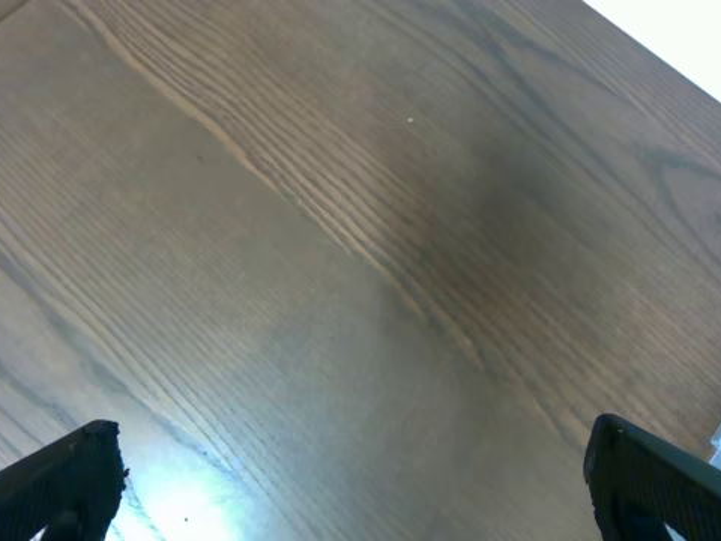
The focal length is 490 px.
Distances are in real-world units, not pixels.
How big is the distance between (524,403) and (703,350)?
162 millimetres

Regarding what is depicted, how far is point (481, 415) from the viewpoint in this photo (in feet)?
1.245

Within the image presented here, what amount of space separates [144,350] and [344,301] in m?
0.158

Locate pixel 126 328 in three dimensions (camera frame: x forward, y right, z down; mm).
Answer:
(369, -180, 45)

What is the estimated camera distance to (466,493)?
14.35 inches

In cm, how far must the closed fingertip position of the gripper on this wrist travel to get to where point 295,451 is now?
28.7

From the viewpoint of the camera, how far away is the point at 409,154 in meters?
0.428

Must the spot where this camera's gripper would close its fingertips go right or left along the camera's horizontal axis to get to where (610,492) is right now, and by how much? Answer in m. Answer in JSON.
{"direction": "right", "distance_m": 0.051}

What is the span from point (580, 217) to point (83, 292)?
41.6 centimetres

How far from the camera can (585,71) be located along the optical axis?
0.466 m

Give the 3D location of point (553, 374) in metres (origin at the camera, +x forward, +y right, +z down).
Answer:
(0.393, 0.153, 0.083)

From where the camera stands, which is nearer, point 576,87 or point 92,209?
point 92,209

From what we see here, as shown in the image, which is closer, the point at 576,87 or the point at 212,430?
the point at 212,430

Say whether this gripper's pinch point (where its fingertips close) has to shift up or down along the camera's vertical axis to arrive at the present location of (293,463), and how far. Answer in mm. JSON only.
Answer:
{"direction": "down", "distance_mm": 109}

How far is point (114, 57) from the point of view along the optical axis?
1.390ft

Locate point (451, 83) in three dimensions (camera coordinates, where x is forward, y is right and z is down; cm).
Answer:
(44.9, 8.3, -17.1)

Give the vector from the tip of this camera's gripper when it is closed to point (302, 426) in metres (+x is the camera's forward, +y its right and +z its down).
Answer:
(0.270, -0.039, 0.083)

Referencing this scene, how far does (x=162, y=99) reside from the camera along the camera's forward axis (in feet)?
1.371

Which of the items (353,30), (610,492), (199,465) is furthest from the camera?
(353,30)

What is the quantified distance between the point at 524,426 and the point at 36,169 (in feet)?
1.461

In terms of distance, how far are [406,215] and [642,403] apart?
0.241 meters

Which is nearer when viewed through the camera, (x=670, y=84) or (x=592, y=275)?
(x=592, y=275)

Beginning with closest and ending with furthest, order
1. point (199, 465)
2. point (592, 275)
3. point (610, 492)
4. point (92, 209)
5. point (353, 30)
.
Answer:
point (610, 492)
point (199, 465)
point (92, 209)
point (592, 275)
point (353, 30)

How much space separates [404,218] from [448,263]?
5.2cm

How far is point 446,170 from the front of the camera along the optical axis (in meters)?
0.427

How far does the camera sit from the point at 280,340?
37.8 centimetres

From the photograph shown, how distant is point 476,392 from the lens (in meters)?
0.383
